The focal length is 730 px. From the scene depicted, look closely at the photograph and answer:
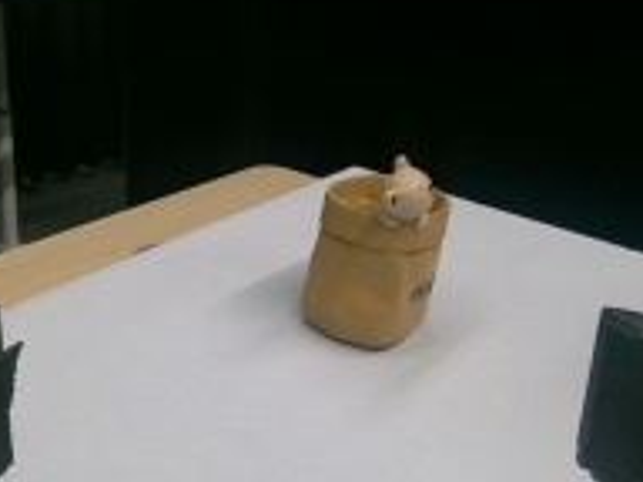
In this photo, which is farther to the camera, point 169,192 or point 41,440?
point 169,192

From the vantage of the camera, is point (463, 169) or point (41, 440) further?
point (463, 169)

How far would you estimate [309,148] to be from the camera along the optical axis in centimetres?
140.6

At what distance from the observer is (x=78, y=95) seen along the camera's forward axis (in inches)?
92.37

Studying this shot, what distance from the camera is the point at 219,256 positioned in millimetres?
495

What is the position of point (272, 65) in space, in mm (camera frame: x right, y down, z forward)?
(-101, -347, 1466)

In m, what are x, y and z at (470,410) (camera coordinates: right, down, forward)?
(0.074, 0.086, 0.372)

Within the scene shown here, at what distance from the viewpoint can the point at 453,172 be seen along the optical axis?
1136 mm

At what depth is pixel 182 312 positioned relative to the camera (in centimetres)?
41.8

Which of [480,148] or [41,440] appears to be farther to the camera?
[480,148]

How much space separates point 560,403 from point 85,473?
0.244 meters

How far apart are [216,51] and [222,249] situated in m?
1.136

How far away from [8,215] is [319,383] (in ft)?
5.579

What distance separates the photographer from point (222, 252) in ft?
1.639

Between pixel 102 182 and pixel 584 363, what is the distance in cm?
226.6

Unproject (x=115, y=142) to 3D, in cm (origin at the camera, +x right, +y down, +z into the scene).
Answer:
(-73.9, -35.3, 255.0)

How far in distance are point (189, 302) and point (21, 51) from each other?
1980 mm

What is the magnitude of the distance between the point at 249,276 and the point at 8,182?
1561 millimetres

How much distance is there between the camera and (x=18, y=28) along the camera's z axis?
82.11 inches

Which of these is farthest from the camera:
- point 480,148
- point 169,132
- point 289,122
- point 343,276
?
point 169,132

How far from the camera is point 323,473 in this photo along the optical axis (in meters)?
0.310

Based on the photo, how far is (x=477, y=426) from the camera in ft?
1.178

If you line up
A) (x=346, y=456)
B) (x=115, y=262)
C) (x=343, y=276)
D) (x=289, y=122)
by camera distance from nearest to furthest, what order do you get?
1. (x=346, y=456)
2. (x=343, y=276)
3. (x=115, y=262)
4. (x=289, y=122)
